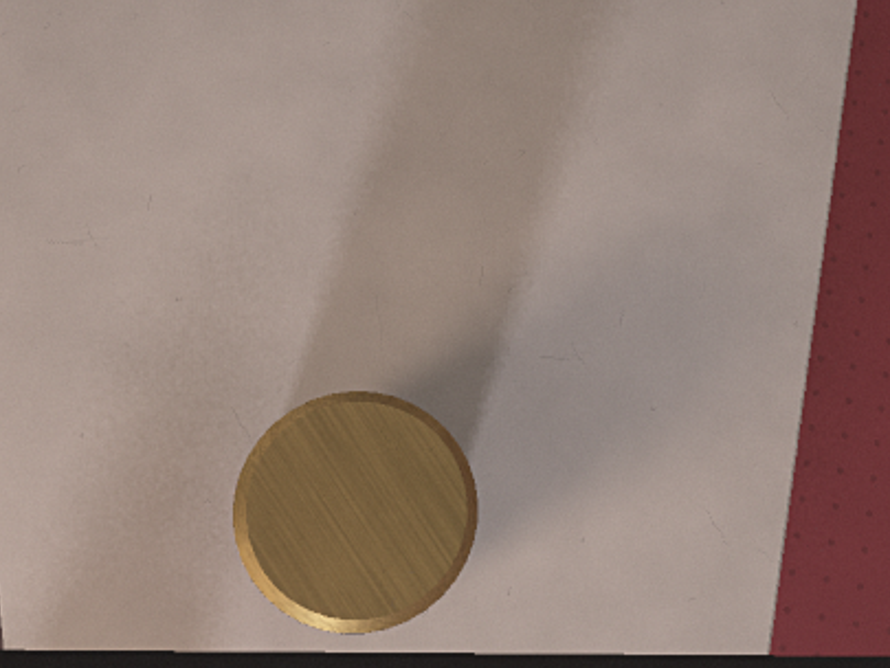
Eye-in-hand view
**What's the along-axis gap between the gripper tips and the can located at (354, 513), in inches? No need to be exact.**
8

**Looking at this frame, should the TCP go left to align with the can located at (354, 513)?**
Yes

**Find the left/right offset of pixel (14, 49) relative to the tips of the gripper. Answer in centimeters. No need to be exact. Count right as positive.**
-21

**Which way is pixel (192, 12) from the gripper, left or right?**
left

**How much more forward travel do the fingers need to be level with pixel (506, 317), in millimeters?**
355

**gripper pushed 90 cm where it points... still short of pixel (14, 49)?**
No

